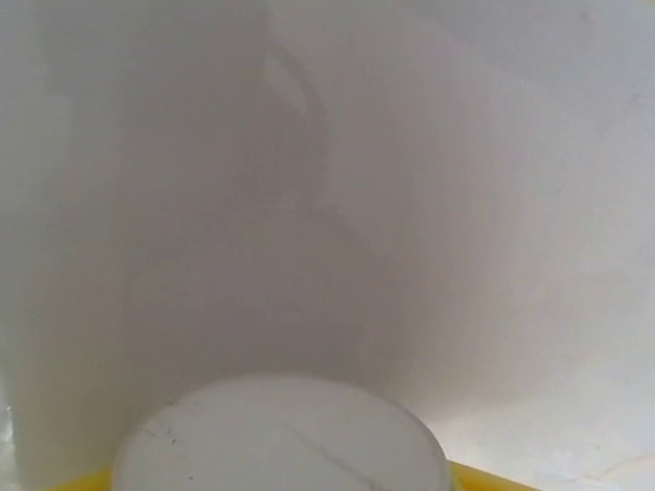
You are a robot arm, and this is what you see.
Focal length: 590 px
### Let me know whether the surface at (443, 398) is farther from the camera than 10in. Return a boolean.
false

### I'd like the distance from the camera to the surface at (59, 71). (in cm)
7.4cm

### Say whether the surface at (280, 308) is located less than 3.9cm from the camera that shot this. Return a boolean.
false

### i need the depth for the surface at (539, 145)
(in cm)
9.5cm

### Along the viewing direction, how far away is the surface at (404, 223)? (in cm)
9.3cm

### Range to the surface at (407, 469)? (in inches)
2.8in

